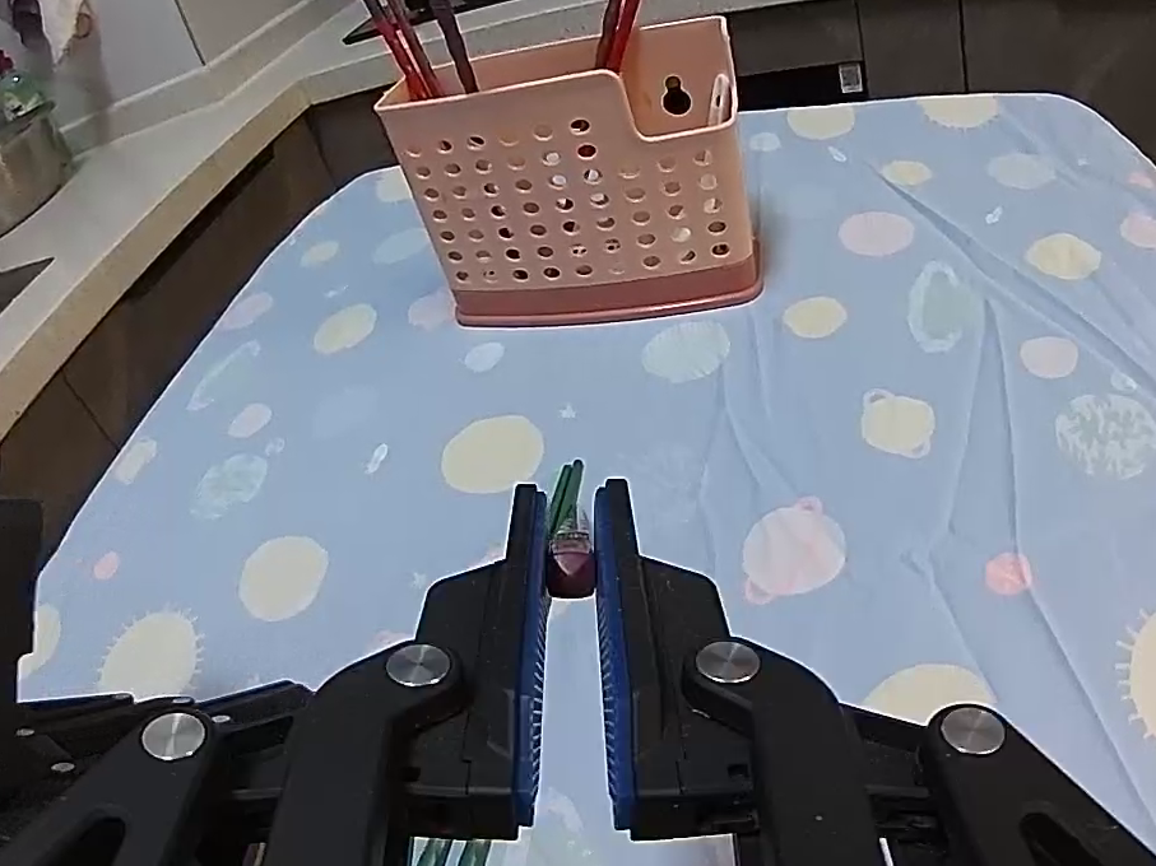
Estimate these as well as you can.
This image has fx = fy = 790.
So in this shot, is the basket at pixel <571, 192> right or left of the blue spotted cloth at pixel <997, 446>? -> left
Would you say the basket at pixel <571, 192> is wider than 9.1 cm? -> Yes
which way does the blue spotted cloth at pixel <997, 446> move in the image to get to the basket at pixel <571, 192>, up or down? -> up
